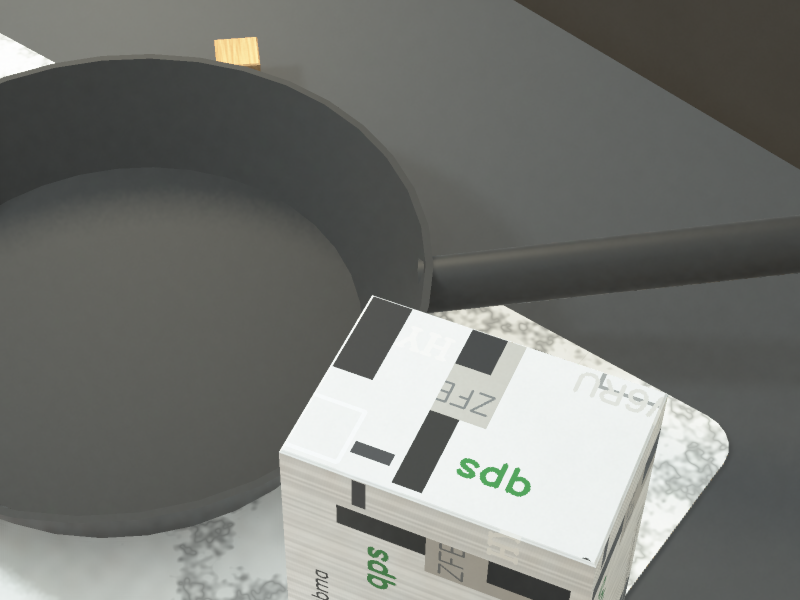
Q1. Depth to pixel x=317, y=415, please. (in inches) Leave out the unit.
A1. 18.1

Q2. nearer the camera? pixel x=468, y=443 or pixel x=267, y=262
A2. pixel x=468, y=443

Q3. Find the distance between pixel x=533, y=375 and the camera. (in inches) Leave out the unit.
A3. 18.5

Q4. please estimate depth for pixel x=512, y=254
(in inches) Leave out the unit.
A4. 25.5

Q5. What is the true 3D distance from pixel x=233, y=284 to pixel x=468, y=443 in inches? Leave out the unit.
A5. 10.3

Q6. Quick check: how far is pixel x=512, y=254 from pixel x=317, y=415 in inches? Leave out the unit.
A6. 8.1

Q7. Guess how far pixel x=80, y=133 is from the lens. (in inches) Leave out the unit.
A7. 28.8

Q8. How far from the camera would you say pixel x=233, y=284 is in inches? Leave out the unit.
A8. 27.4

